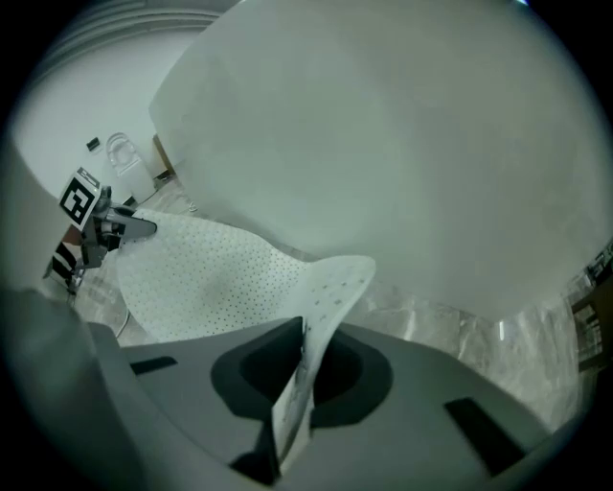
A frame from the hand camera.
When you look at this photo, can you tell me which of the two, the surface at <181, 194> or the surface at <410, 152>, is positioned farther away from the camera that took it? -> The surface at <181, 194>
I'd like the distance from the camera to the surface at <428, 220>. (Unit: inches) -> 8.8in
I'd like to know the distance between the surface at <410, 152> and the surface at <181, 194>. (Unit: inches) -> 57.0in
